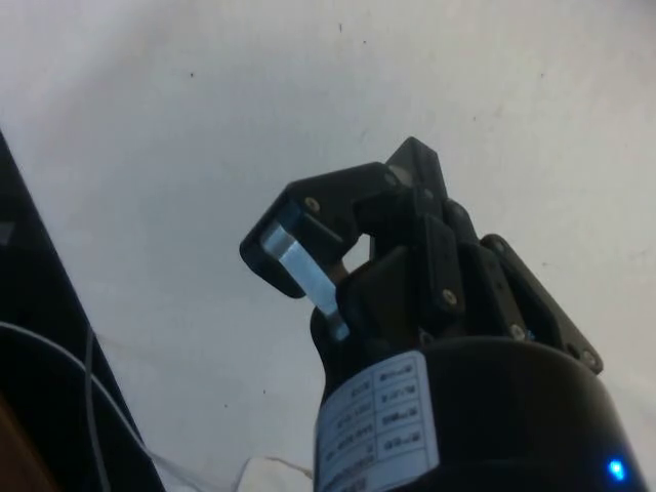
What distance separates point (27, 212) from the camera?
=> about 57.0 centimetres
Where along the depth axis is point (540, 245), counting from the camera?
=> about 52.5 centimetres
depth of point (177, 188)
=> about 52.7 centimetres
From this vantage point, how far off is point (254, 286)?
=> about 59.2 centimetres
